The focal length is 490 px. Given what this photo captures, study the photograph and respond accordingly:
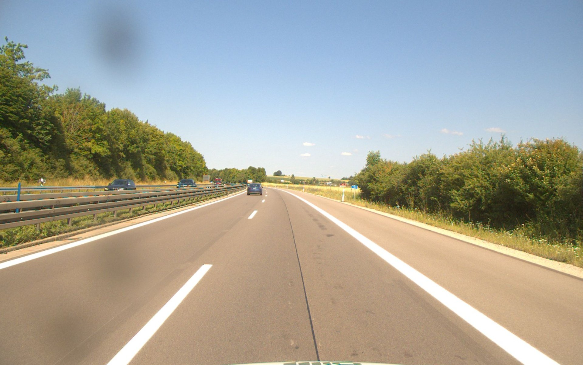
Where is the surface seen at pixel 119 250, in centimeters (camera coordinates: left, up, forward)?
(389, -150, 1082)

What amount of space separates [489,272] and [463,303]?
8.32ft

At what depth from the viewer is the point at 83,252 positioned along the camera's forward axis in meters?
10.5

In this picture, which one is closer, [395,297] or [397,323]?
[397,323]

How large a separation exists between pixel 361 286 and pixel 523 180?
12376 millimetres

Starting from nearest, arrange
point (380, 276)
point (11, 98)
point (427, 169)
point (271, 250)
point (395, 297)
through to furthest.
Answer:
point (395, 297) → point (380, 276) → point (271, 250) → point (427, 169) → point (11, 98)

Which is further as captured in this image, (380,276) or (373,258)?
(373,258)

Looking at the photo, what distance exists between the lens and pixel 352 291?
699cm

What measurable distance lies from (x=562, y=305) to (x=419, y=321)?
86.3 inches

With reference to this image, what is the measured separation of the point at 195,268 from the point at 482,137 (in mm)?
18281

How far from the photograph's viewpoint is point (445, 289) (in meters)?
7.18

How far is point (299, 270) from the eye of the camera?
8520mm

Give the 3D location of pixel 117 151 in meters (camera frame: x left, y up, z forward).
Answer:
(27.79, 4.13, 75.97)

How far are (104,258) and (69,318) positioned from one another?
4.47 m

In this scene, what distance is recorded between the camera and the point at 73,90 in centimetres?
6600

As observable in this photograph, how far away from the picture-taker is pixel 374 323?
210 inches

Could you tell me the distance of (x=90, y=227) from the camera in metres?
15.6

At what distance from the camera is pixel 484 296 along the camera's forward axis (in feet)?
22.1

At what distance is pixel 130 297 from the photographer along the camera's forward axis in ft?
21.5

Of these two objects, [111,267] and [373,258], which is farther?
[373,258]

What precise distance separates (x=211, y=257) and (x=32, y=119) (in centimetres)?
4662

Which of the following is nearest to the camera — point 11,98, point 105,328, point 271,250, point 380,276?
point 105,328

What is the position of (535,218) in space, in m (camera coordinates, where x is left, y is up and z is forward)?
(-8.40, -1.32, 17.23)
